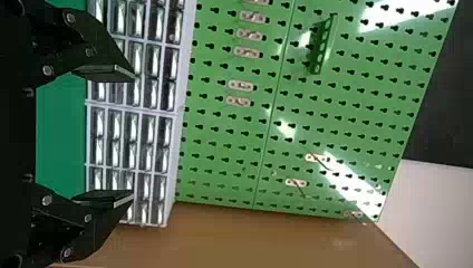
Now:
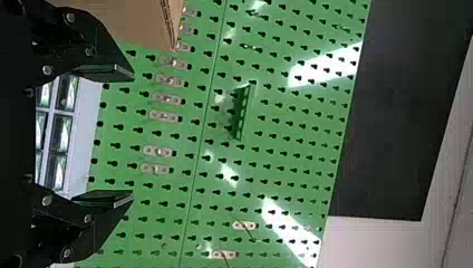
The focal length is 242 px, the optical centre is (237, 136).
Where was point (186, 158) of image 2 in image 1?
[266, 92]
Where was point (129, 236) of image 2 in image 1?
[217, 159]
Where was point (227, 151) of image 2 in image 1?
[303, 86]
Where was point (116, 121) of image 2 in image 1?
[205, 58]
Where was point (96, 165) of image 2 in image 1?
[190, 97]
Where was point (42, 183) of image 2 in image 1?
[159, 105]
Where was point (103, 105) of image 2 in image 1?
[194, 43]
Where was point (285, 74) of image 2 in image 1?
[369, 4]
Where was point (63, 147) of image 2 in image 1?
[172, 75]
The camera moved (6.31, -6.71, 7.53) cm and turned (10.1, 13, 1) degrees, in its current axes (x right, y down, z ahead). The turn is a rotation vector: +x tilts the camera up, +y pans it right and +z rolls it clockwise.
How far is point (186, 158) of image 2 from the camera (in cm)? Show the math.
Match in image 1: (266, 92)
Lens distortion: small
Corrected for the turn = (266, 92) rotated by (-10.1, -13, -1) degrees = (210, 135)
Parallax in x = 210 - 186 = 24 px
Pixels from centre = 210 - 237 = -27 px
Depth = (focal length * move right - pixels from centre * move ahead) / parallax = (242 * 6.31 - (-27) * 7.53) / 24 = (1527.02 - (-203.31)) / 24 = 1730.33 / 24 = 72.1 cm
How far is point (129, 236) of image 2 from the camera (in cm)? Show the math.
Match in image 1: (217, 159)
Lens distortion: small
Corrected for the turn = (217, 159) rotated by (-10.1, -13, -1) degrees = (159, 206)
Parallax in x = 159 - 129 = 30 px
Pixels from centre = 159 - 237 = -78 px
Depth = (focal length * move right - pixels from centre * move ahead) / parallax = (242 * 6.31 - (-78) * 7.53) / 30 = (1527.02 - (-587.34)) / 30 = 2114.36 / 30 = 70.5 cm
